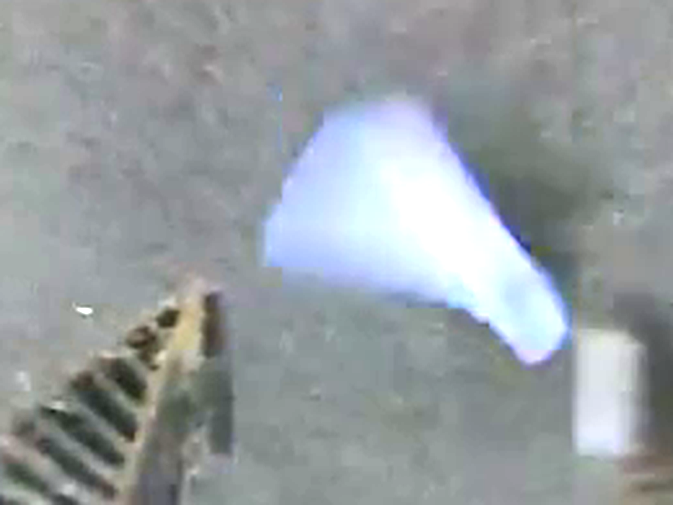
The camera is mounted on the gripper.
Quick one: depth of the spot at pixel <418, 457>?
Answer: Close to 8 inches.
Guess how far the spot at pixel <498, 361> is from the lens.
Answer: About 7 inches from the camera.
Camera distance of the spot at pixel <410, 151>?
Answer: It's 7 inches away.
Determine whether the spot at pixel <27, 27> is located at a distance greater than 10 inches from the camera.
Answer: Nope
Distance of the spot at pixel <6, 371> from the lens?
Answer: 8 inches or so.
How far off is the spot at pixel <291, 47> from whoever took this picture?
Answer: Maybe 6 inches.
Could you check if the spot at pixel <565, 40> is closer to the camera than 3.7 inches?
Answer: Nope
